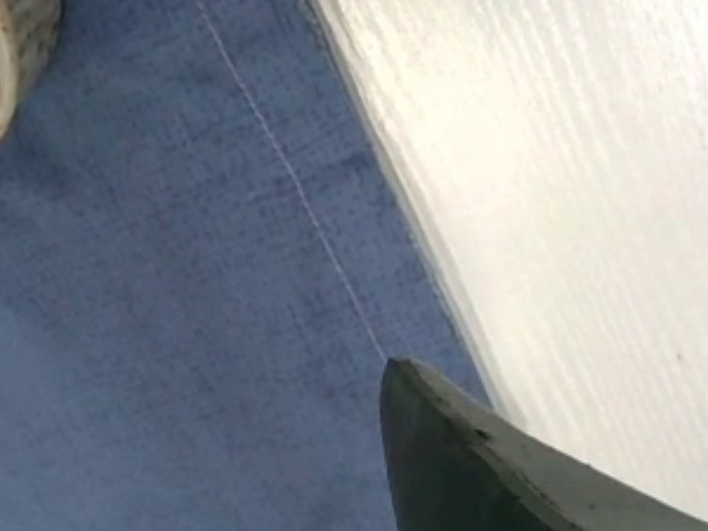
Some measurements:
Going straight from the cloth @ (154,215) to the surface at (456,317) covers 8.6 centimeters.
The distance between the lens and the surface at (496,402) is 27.4 centimeters.
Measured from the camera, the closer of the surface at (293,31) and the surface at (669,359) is the surface at (293,31).
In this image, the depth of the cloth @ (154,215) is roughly 24.5 centimeters.
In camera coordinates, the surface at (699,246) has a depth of 24.0 centimeters.
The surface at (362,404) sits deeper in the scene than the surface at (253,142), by 4.5 centimeters.
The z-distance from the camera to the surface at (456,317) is 25.8 centimeters.
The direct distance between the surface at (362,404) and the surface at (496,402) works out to 3.8 centimeters.
